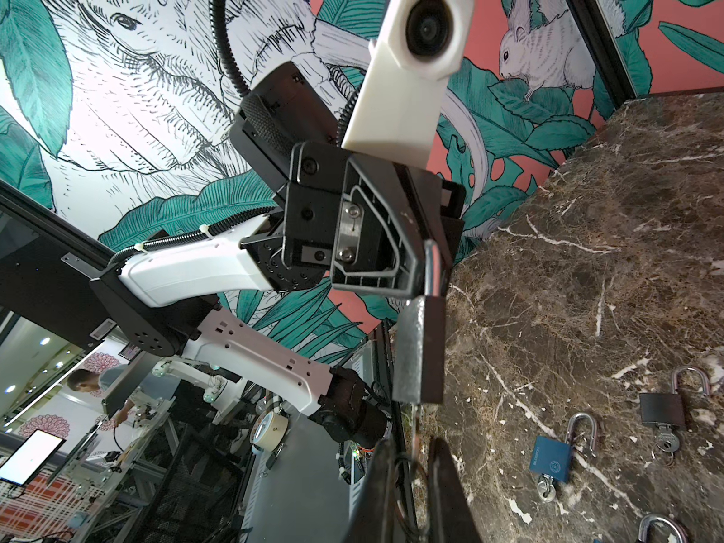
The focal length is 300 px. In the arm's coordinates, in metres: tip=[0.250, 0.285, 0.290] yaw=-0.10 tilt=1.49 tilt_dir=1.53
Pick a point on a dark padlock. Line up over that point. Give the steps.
Dark padlock: pixel (419, 347)
Spot straight below the gripper: below the image
Error right in the image ~ 0.023 m
Error up in the image ~ 0.013 m
Image right, in the arm's axes = (cos(yaw), sin(yaw)) = (cos(-0.10), sin(-0.10)) = (0.995, -0.100)
Image up, in the arm's axes = (-sin(yaw), cos(yaw)) = (0.100, 0.995)
Move = error right * image right + error up * image up = 0.023 * (0.995, -0.100) + 0.013 * (0.100, 0.995) = (0.024, 0.011) m
Goal = tip + move = (0.250, 0.285) + (0.024, 0.011) = (0.274, 0.296) m
Distance to move = sqrt(0.024**2 + 0.011**2) = 0.026 m
Lined up already (within 0.02 m)? 0.026 >= 0.02, so no
